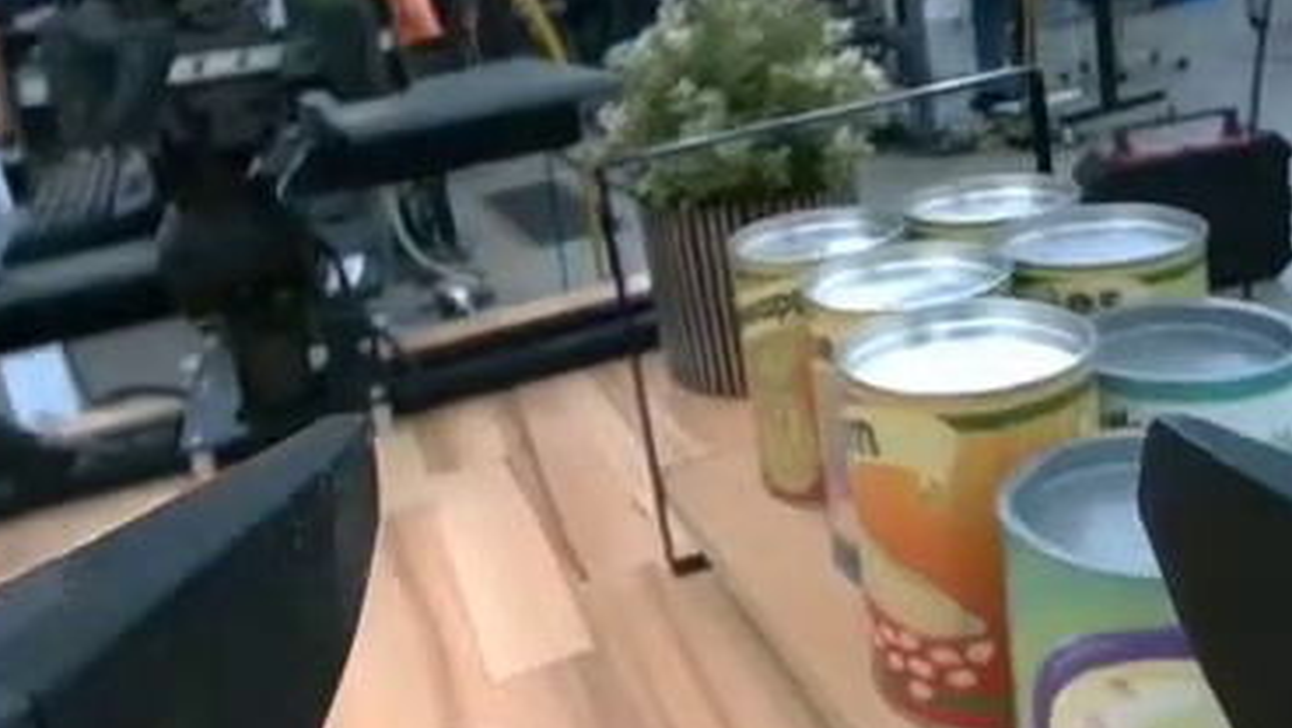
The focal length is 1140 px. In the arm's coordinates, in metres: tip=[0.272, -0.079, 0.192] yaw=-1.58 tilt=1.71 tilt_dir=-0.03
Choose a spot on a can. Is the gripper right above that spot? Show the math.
Can: at (971, 372)
Where the gripper would land: below the image
Error right in the image: about 0.055 m
Error up in the image: about 0.166 m
Image right, in the arm's axes = (cos(yaw), sin(yaw)) = (cos(-1.58), sin(-1.58)) = (-0.009, -1.000)
Image up, in the arm's axes = (-sin(yaw), cos(yaw)) = (1.000, -0.009)
Move = error right * image right + error up * image up = 0.055 * (-0.009, -1.000) + 0.166 * (1.000, -0.009) = (0.166, -0.056) m
Goal = tip + move = (0.272, -0.079) + (0.166, -0.056) = (0.438, -0.135) m
Distance to move = sqrt(0.166^2 + (-0.056)^2) = 0.175 m
Lined up (within 0.02 m)? 0.175 >= 0.02, so no
